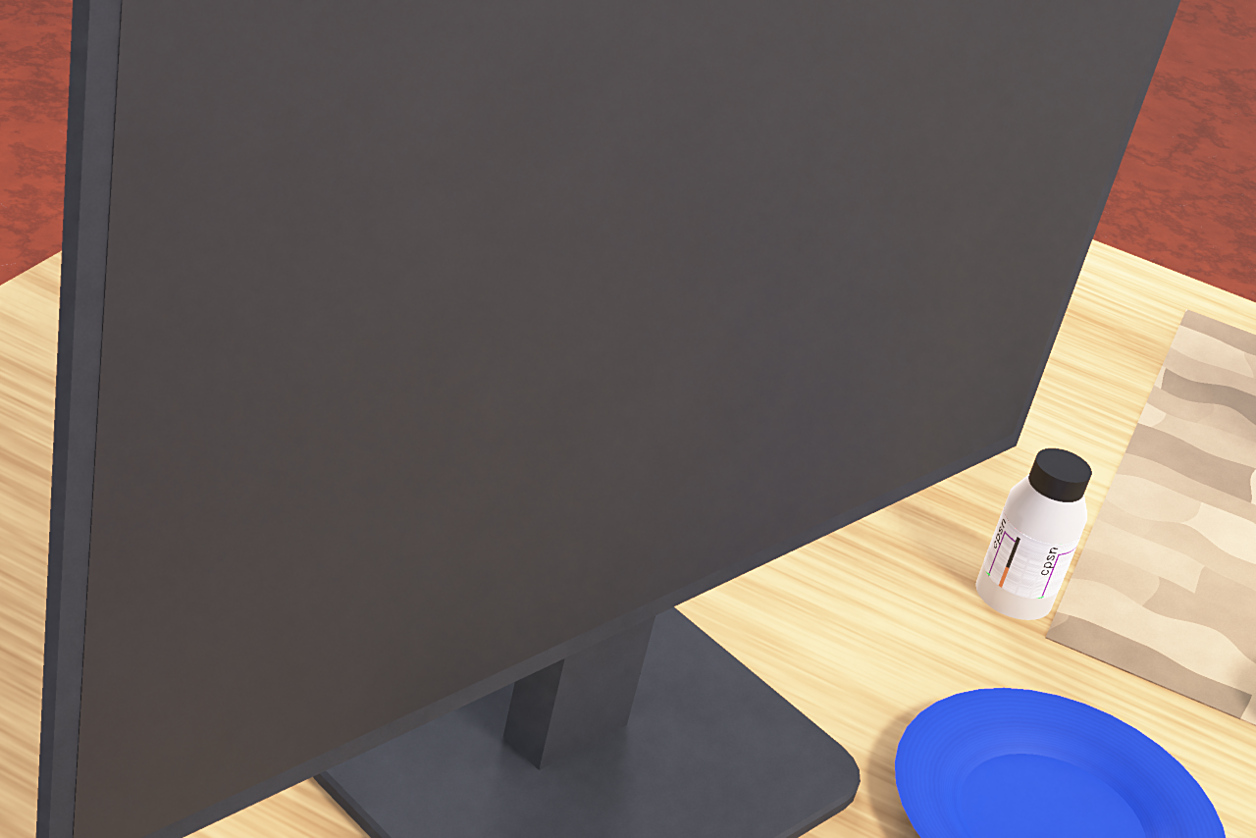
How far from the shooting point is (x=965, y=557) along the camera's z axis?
112.2 cm

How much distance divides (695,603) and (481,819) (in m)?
0.208

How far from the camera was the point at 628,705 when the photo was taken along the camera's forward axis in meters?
0.933

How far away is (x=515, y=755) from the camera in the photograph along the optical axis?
912 millimetres

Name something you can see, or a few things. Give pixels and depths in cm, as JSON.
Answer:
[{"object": "bottle", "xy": [1036, 537], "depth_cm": 105.6}]

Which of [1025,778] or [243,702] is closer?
[243,702]

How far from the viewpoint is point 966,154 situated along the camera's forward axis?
0.858m

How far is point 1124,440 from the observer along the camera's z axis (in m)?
1.258

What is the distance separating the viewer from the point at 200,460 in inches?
24.79

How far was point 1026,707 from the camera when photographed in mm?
1005

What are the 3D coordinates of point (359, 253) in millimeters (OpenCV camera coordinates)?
(-83, -51, 630)

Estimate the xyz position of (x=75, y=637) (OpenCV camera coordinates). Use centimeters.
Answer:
(-17.3, 6.8, 63.4)

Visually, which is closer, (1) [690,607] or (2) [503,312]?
(2) [503,312]

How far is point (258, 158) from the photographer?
0.579m

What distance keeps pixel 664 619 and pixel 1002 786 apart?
0.182 m

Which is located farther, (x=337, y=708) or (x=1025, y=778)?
(x=1025, y=778)

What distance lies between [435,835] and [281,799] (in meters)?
0.070

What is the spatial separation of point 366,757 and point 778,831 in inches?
7.32
